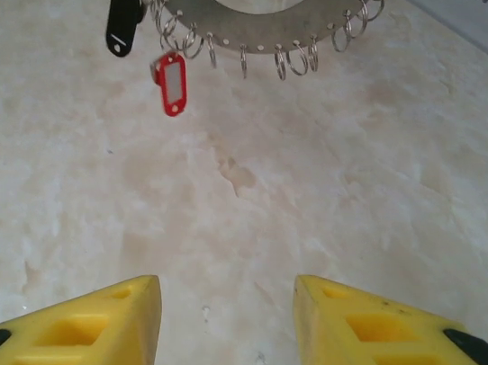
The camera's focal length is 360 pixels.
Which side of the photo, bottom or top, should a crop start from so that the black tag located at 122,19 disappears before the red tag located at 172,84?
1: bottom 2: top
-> 2
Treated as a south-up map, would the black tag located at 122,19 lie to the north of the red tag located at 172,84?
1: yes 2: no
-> 2
